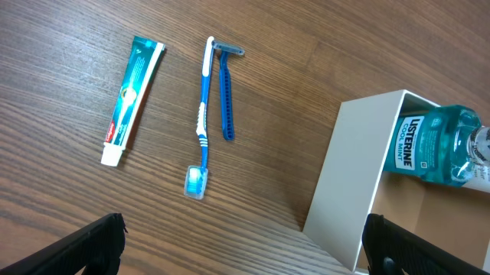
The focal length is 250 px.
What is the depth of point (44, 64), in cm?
25.7
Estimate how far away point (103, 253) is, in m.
0.082
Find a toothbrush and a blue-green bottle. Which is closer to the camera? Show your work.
Toothbrush: at (196, 178), depth ≈ 28.2 cm
Blue-green bottle: at (439, 148), depth ≈ 22.3 cm
Comparison: 22.3 < 28.2
Answer: blue-green bottle
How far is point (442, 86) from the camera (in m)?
0.386
